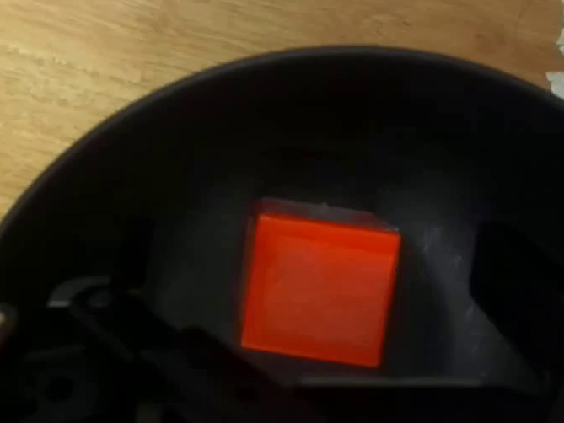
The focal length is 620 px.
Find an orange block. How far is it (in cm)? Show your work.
Pixel: (323, 262)
Opposite edges: (248, 279), (391, 299)
Span in the image = √((391 − 248)² + (299 − 279)²) = 144 px
Actual span ≈ 3.7 cm
Distance = focal length × actual span / span in the image = 620 × 3.7 / 144 = 15.9 cm
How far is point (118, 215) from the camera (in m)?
0.16
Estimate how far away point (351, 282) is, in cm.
15.9
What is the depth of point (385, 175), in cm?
17.6
